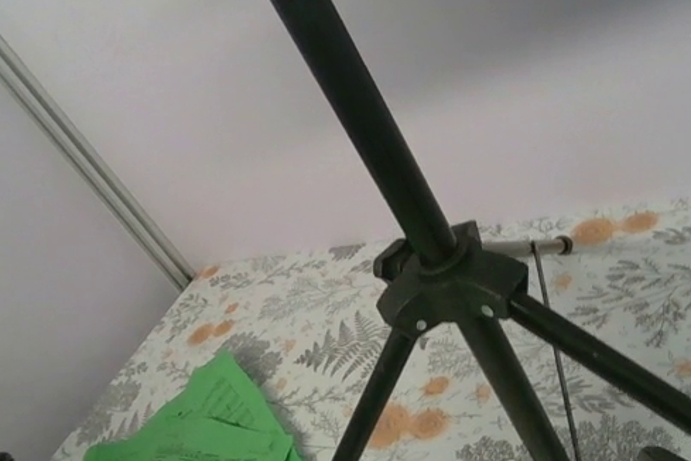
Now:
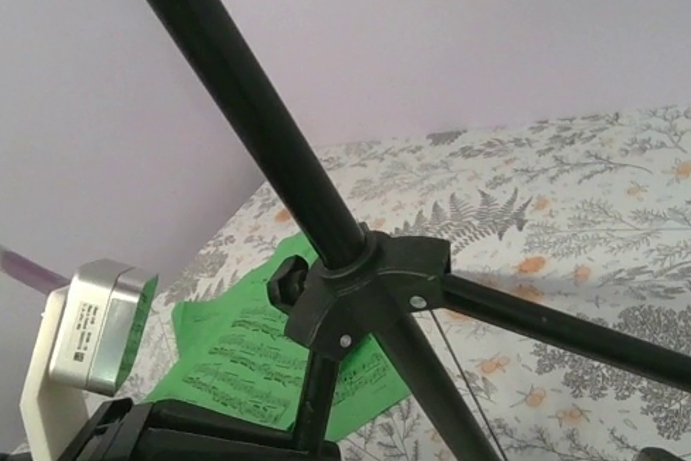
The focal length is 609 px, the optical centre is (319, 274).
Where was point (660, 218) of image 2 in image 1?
hidden
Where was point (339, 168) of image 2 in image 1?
[248, 286]
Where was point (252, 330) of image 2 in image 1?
out of view
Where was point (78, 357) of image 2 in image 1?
moved
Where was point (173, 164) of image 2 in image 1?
[78, 294]
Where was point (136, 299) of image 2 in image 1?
moved
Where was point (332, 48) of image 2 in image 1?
[230, 174]
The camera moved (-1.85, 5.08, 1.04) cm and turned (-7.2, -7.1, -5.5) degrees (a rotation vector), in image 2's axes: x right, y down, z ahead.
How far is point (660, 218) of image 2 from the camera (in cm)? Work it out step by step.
Same point in image 1: hidden, so can't triangulate
Depth: about 46.7 cm
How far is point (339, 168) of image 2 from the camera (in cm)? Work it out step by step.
Same point in image 1: (248, 286)
Lens distortion: small
Without the rotation = (248, 286) rotated by (7.2, 7.1, 5.5) degrees = (326, 206)
Disparity in y = 206 - 168 = 38 px
Pixels from centre = 206 - 274 = -68 px
Depth = (focal length * move down - pixels from centre * move ahead) / disparity = (609 * 5.08 - (-68) * 1.04) / 38 = (3093.72 - (-70.72)) / 38 = 3164.44 / 38 = 83.3 cm
